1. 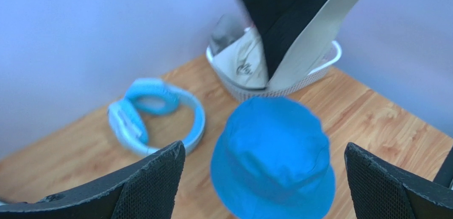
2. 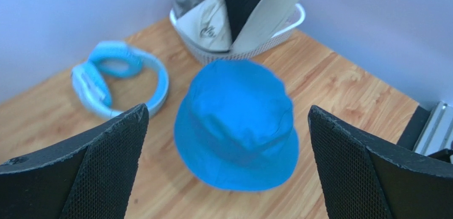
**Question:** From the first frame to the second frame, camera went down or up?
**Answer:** down

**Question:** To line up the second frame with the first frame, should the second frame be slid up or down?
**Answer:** down

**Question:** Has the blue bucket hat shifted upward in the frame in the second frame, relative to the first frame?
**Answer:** yes

